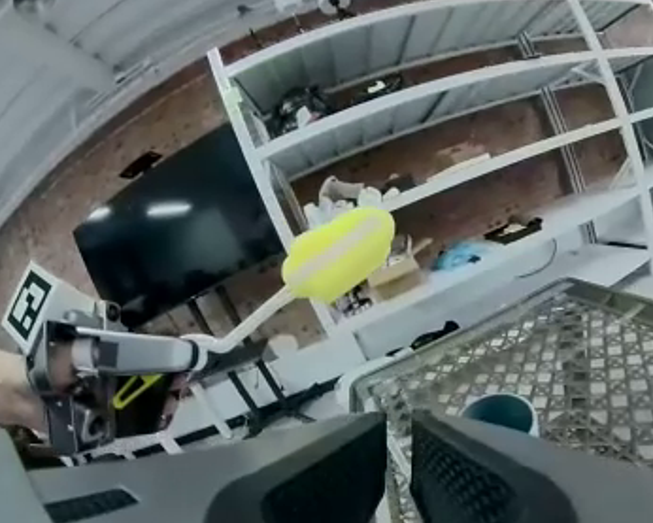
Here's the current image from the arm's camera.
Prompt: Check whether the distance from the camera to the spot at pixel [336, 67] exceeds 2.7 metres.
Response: no

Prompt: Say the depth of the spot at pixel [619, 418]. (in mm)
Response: ~206 millimetres

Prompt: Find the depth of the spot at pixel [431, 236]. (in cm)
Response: ~177.9 centimetres

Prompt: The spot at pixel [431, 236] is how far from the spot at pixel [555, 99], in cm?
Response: ~144.8 centimetres

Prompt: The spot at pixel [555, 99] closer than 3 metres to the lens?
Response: yes

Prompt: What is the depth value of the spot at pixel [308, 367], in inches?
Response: ~77.0 inches

